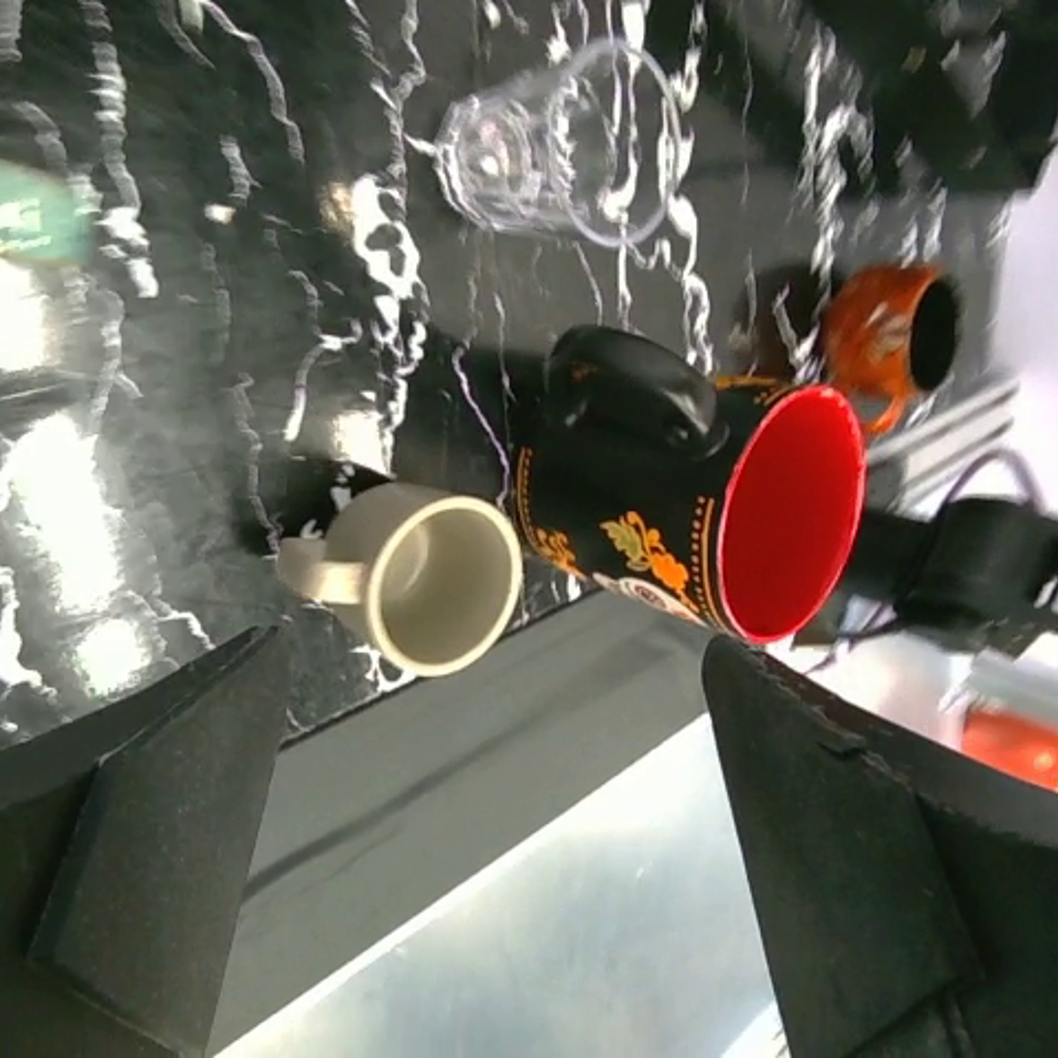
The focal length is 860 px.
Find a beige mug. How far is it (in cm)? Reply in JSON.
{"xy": [419, 567], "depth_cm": 35.7}
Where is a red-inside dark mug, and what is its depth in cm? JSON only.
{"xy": [697, 497], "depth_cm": 31.1}
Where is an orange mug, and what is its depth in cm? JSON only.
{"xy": [893, 318], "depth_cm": 47.9}
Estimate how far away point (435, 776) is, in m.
0.396
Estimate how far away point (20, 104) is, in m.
0.234
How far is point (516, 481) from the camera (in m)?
0.388
